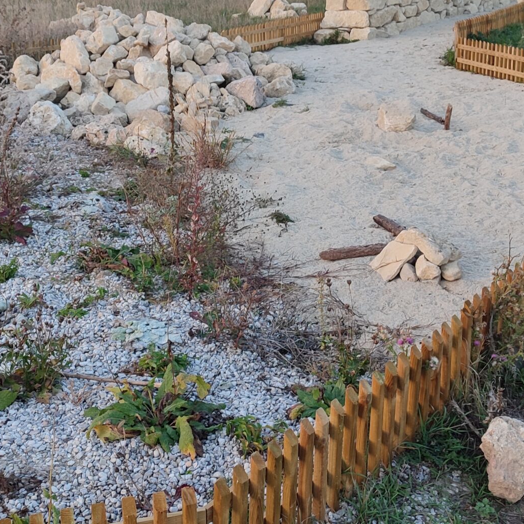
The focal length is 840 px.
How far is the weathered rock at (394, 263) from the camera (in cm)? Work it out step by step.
Opposite edges: (415, 245), (382, 280)
True span ≈ 31.9 cm
Span in pixels = sqrt((415 - 382)^2 + (280 - 245)^2) = 48 px
Distance from the camera = focal length * true span / span in pixels = 840 * 31.9 / 48 = 558.2 cm
